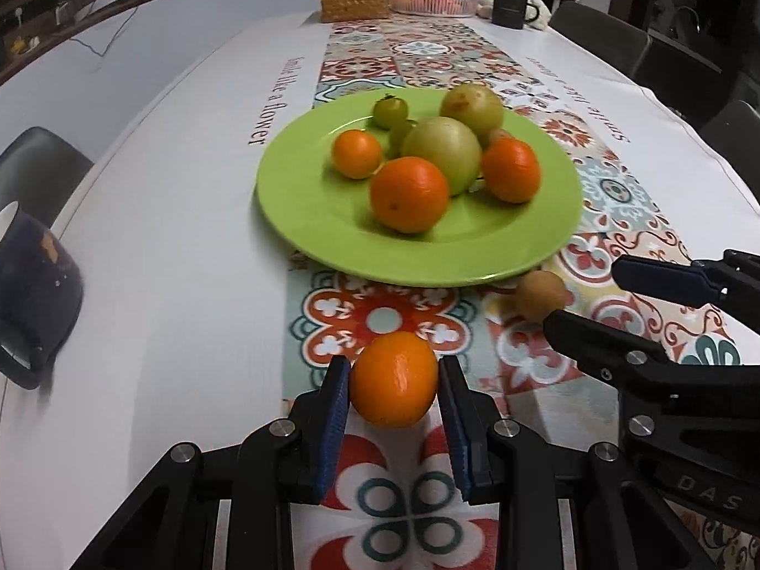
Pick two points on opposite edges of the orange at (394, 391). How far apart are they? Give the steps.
Real size ~ 3.3 cm
Edge pixels: (394, 331), (394, 428)
Size in the image = 428 - 331 = 97 px
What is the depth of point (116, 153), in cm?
28.9
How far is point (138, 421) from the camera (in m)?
0.125
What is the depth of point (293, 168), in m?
0.212
